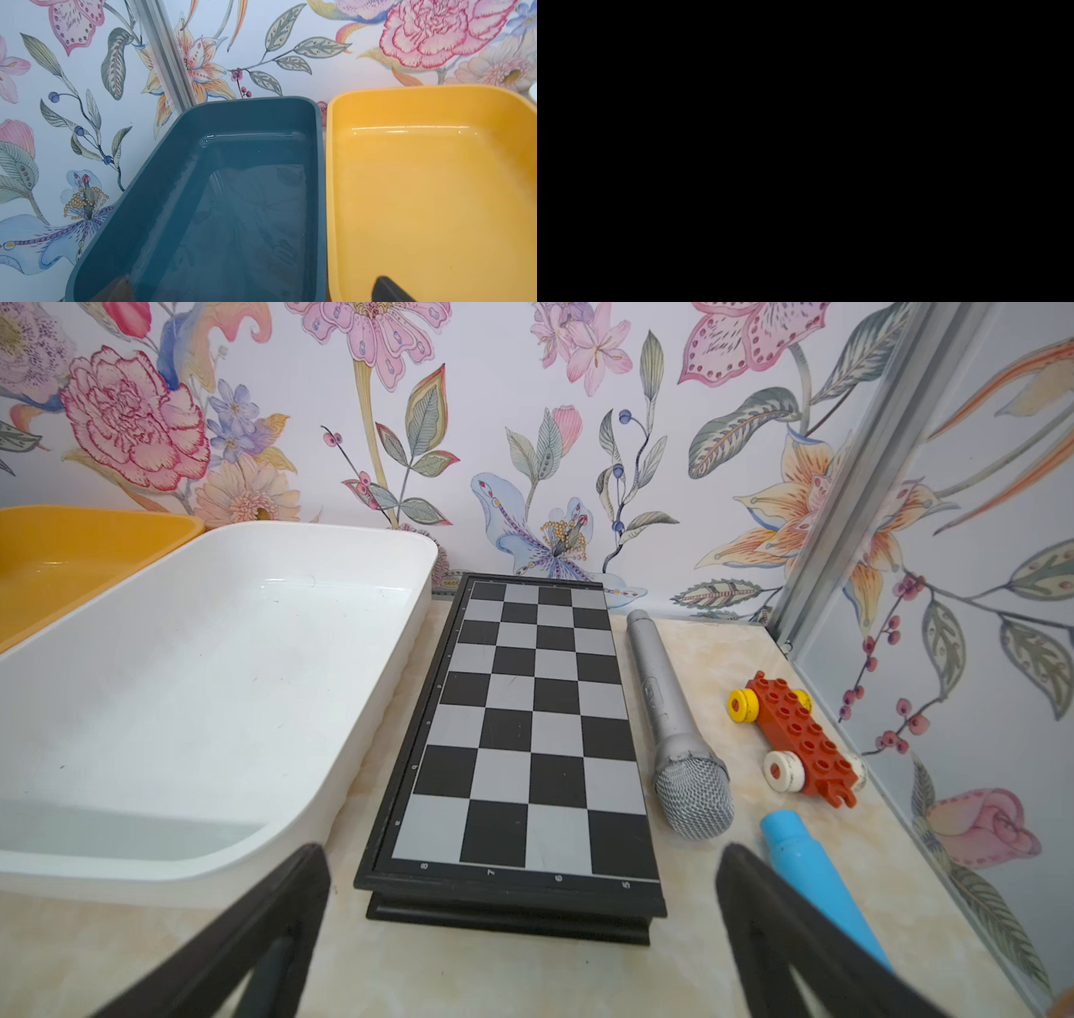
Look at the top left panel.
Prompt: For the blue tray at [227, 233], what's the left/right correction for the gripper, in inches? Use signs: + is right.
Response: -1.4

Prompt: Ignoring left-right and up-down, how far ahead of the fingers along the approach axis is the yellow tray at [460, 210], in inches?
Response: 6.7

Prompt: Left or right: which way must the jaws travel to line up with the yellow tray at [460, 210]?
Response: right

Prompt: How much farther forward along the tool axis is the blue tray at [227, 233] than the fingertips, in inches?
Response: 7.4

